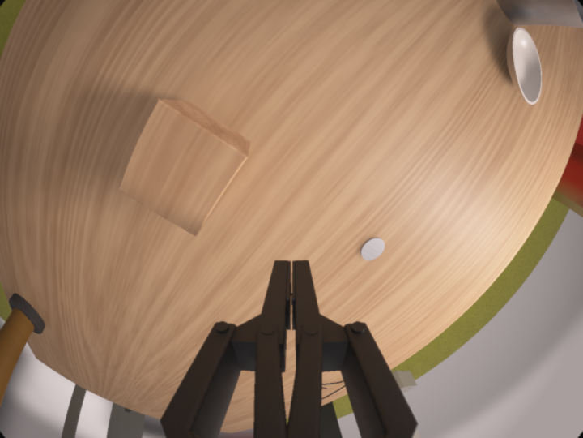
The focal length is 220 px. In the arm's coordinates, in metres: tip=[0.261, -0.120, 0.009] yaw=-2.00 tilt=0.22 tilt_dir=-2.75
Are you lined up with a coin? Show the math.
Coin: at (372, 248)
Going straight down, the gripper lands at: (279, 221)
Error right in the picture ≈ 0.082 m
Error up in the picture ≈ -0.035 m
Picture right, in the arm's axes = (cos(yaw), sin(yaw)) = (cos(-2.00), sin(-2.00)) = (-0.416, -0.909)
Picture up, in the arm's axes = (-sin(yaw), cos(yaw)) = (0.909, -0.416)
Move = error right × picture right + error up × picture up = 0.082 × (-0.416, -0.909) + (-0.035) × (0.909, -0.416) = (-0.066, -0.060) m
Target = tip + move = (0.261, -0.120) + (-0.066, -0.060) = (0.195, -0.180) m
Length of the move = √((-0.066)² + (-0.060)²) = 0.089 m
Lined up (within 0.02 m)? 0.089 ≥ 0.02, so no
